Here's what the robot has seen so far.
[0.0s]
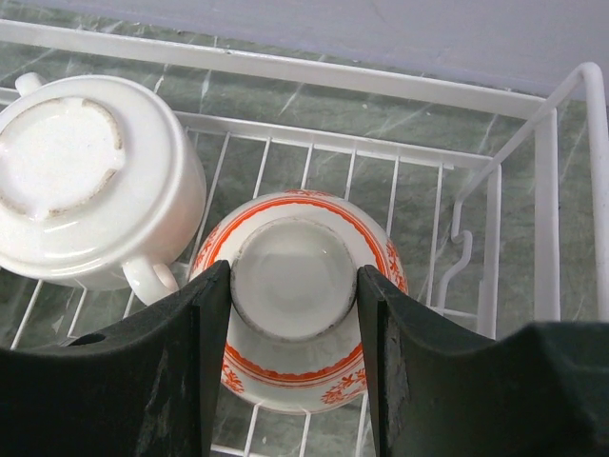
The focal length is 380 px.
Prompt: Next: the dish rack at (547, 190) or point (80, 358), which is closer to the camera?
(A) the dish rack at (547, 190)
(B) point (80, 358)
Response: (B)

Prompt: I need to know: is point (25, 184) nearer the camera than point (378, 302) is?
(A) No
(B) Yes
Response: (A)

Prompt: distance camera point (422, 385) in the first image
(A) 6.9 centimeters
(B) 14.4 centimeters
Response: (A)

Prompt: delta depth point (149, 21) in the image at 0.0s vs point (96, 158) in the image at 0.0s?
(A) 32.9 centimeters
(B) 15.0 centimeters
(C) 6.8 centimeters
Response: (B)

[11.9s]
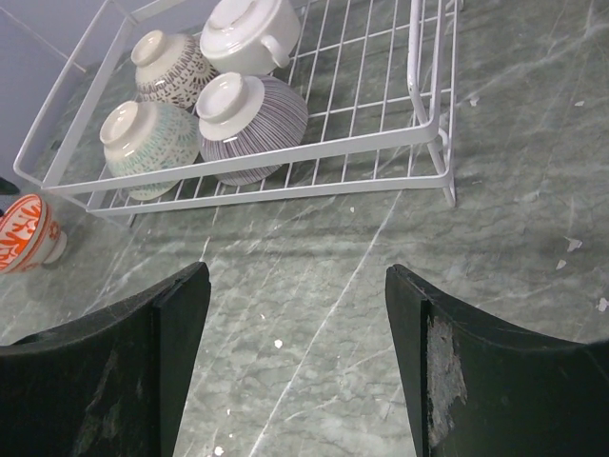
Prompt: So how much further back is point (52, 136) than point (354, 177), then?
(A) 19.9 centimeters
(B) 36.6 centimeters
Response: (B)

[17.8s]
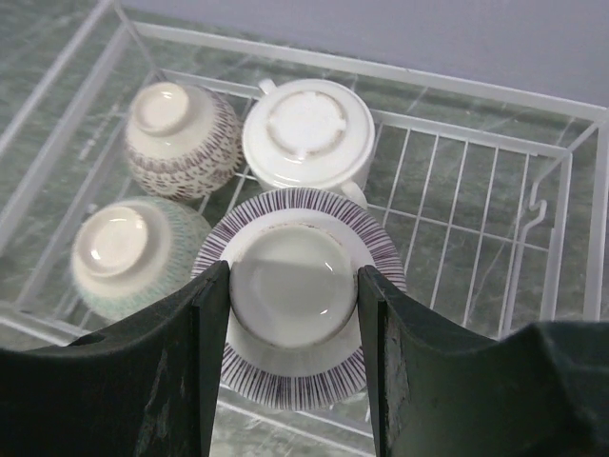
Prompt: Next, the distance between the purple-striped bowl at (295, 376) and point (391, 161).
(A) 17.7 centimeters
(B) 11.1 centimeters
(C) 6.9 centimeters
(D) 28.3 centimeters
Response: (D)

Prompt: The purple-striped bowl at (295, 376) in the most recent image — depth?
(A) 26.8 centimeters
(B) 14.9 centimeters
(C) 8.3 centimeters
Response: (B)

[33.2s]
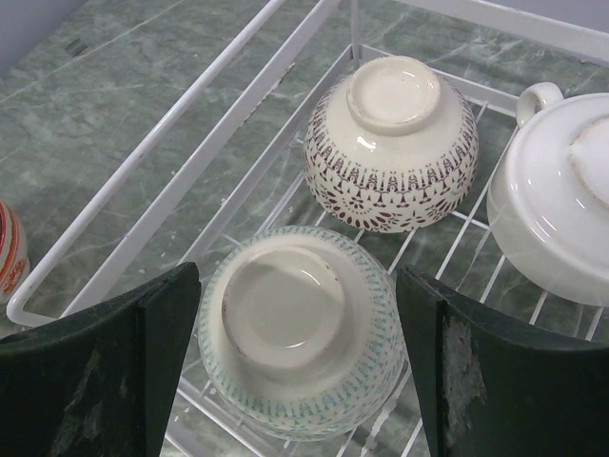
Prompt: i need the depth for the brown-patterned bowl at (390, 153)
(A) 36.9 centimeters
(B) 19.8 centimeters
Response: (B)

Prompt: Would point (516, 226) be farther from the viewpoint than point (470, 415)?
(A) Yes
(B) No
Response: (A)

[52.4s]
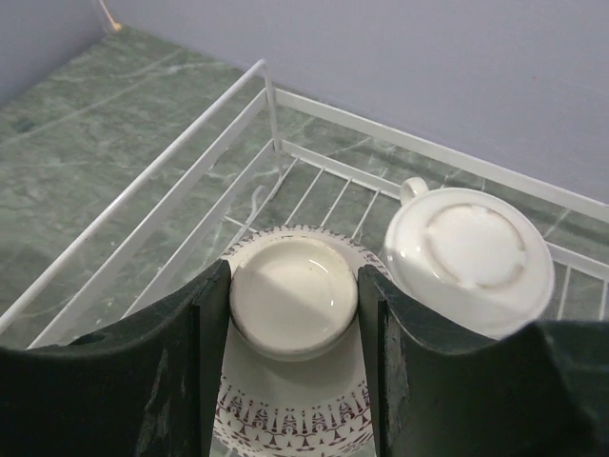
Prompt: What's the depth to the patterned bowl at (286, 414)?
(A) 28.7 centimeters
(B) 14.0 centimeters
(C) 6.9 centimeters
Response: (B)

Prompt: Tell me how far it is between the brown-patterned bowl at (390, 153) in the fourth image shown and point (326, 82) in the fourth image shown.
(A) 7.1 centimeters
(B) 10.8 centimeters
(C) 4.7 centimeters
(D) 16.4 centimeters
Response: (B)

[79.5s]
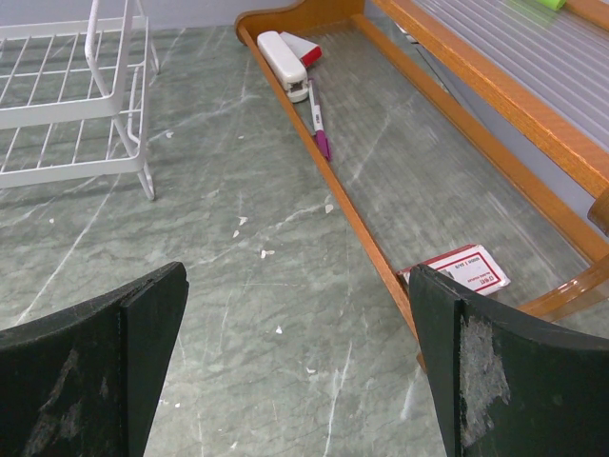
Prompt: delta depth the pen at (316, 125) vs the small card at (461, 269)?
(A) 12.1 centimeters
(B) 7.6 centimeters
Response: (A)

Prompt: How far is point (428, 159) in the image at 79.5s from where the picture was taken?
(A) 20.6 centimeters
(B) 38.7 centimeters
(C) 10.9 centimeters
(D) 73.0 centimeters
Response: (B)

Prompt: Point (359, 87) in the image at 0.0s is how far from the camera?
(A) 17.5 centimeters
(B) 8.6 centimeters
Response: (A)

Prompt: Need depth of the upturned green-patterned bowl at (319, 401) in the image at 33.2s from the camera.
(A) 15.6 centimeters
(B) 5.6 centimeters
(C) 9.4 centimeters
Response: (A)

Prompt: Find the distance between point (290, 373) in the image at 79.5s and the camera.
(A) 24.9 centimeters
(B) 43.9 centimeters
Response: (A)

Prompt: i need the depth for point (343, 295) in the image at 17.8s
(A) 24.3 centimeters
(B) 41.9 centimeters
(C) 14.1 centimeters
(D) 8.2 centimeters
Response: (C)

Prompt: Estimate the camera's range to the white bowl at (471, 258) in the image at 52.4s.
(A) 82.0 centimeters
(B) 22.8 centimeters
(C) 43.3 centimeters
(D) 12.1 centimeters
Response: (B)

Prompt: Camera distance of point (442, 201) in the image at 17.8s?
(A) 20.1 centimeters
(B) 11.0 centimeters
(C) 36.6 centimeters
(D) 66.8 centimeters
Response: (C)

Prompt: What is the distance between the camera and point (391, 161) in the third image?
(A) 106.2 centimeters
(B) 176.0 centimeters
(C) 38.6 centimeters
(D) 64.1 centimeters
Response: (C)

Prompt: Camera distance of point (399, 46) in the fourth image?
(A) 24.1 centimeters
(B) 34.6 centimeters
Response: (B)

